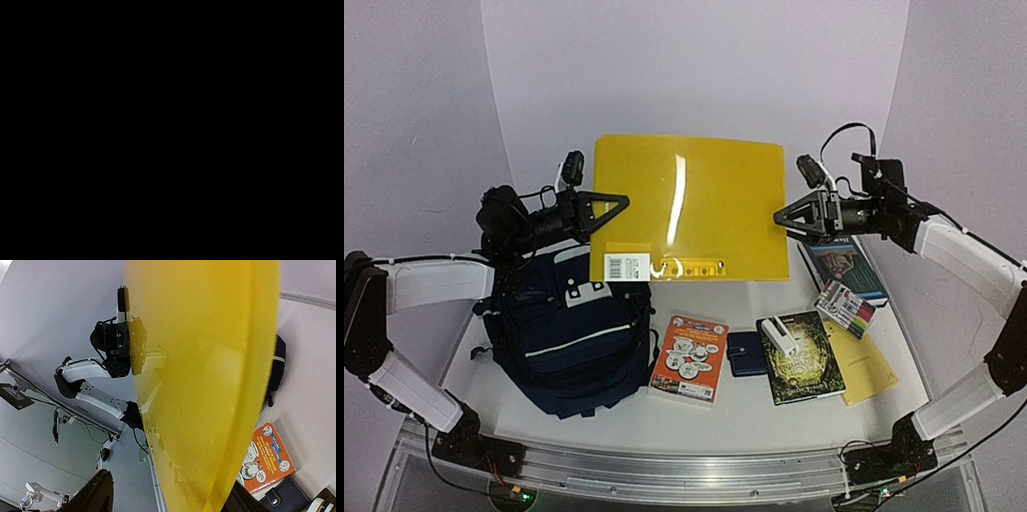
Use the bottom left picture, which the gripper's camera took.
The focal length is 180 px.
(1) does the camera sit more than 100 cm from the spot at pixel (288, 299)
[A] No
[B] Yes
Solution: A
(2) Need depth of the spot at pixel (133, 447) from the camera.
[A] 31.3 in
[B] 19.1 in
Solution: A
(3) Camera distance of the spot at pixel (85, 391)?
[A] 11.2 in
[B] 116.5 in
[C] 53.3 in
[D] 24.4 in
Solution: D
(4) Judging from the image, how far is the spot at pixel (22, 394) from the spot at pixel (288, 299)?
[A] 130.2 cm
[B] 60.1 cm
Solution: A
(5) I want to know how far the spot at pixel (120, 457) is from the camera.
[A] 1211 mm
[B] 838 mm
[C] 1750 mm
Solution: B
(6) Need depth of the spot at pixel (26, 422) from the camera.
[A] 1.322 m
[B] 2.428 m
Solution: A
